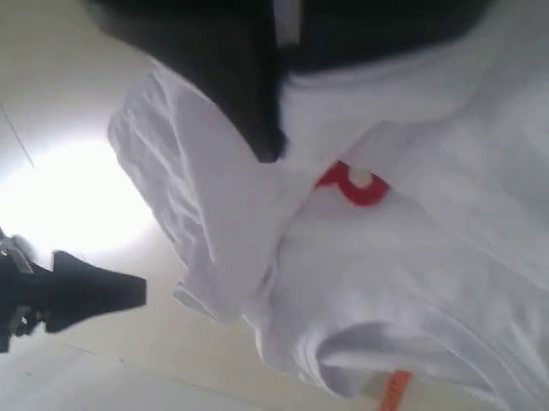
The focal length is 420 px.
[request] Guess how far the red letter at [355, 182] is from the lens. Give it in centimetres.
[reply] about 28.0cm
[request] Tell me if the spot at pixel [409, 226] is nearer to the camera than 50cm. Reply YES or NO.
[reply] YES
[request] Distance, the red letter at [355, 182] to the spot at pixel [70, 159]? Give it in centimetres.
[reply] about 44.3cm
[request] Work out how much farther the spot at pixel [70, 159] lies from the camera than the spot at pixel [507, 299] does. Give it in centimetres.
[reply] about 32.3cm
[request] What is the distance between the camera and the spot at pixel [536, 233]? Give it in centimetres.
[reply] about 22.3cm
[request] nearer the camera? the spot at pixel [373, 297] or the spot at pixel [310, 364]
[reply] the spot at pixel [373, 297]
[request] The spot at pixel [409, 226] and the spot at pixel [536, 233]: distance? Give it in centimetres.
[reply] about 7.0cm
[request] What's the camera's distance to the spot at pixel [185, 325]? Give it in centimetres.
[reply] about 55.4cm
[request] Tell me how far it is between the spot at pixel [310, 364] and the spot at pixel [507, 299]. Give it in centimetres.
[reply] about 16.1cm
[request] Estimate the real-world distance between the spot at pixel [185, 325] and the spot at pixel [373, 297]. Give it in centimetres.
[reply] about 33.0cm
